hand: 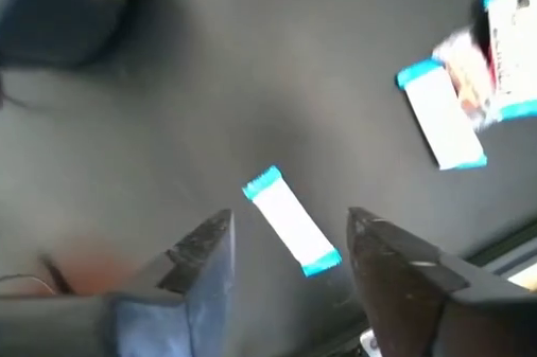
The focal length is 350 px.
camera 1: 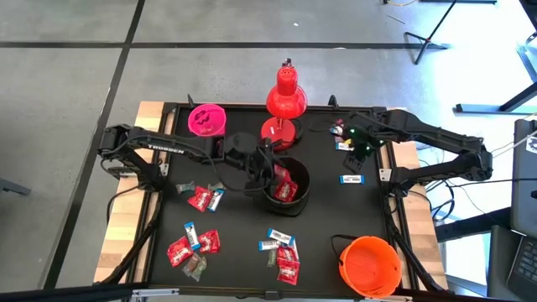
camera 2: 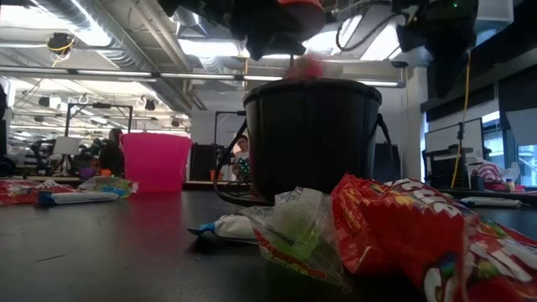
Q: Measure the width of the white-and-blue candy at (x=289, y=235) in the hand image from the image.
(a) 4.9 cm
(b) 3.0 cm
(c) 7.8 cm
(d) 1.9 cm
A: (b)
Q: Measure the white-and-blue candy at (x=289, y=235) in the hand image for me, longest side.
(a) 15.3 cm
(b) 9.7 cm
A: (b)
